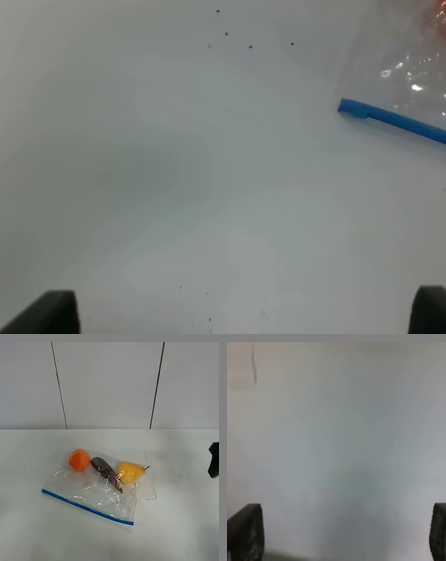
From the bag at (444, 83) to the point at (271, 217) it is 18.1 cm.
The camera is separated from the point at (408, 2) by 50.1 cm.
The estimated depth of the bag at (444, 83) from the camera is 46.9 cm.
